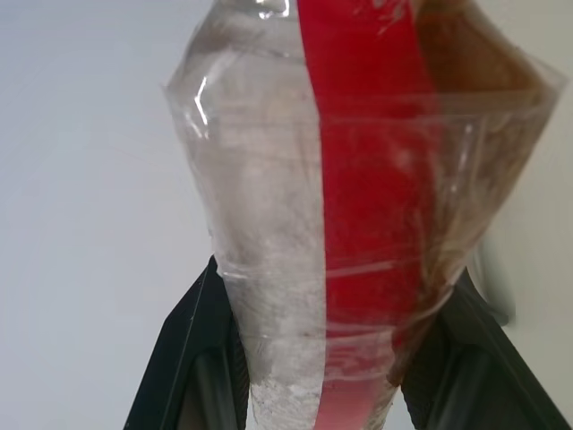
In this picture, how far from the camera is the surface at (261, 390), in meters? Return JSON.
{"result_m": 0.082}
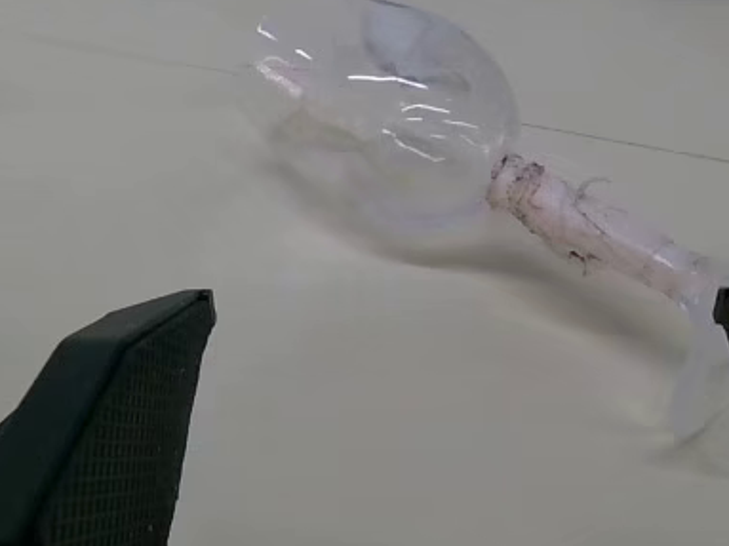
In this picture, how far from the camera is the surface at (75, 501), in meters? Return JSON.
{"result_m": 0.064}
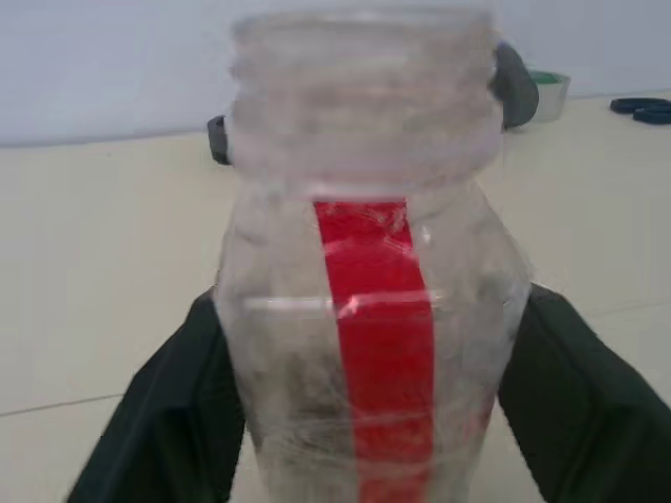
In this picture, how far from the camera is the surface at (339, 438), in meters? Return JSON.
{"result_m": 0.071}
